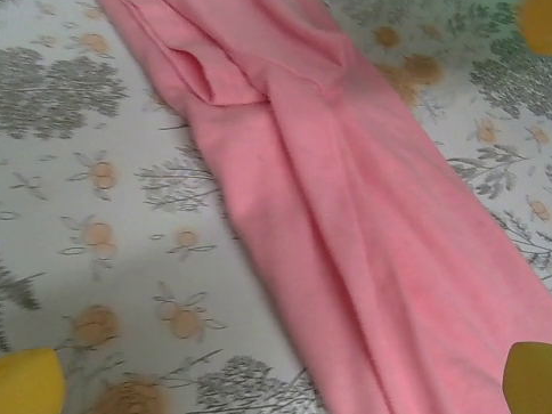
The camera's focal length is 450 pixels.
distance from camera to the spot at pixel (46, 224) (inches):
8
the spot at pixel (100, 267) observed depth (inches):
8
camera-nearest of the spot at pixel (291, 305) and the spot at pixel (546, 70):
spot at pixel (291, 305)
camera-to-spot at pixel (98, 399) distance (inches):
7
